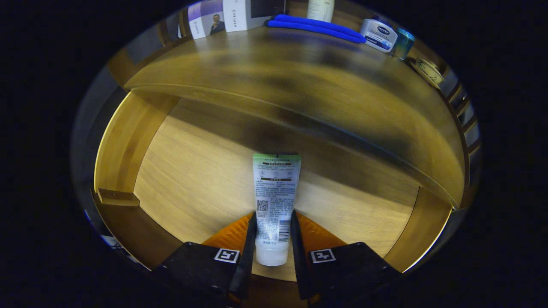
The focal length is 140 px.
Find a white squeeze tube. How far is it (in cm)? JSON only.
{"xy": [274, 201], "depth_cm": 12.3}
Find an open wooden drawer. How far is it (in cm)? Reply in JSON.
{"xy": [192, 171], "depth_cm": 16.8}
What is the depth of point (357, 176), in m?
0.161
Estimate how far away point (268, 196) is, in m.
0.122
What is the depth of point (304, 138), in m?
0.176
